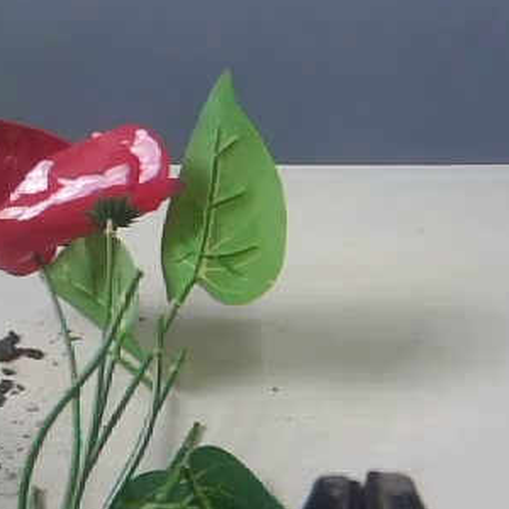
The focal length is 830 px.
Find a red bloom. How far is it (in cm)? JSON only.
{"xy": [5, 192], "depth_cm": 42.5}
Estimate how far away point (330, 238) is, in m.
0.58
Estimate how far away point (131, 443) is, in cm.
40.0
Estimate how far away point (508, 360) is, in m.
0.47
